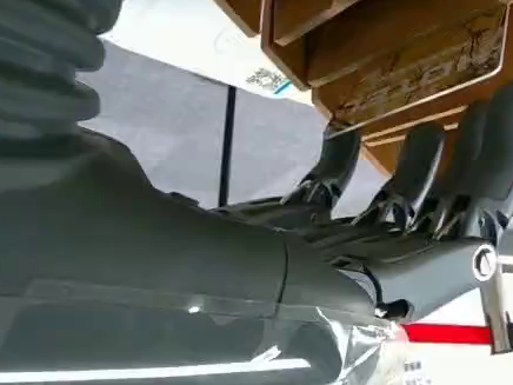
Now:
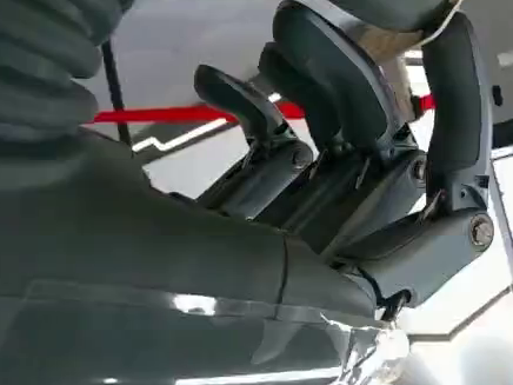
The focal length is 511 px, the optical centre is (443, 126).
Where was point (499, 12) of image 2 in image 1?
out of view
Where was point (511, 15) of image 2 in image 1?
out of view
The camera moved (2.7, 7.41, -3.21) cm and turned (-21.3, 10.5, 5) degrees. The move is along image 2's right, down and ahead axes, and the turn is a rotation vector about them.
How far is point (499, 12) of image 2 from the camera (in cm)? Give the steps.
Match in image 1: out of view, so can't triangulate
Depth ≈ 112.8 cm
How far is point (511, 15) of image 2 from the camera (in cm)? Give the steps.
Match in image 1: out of view, so can't triangulate
Depth ≈ 111.9 cm
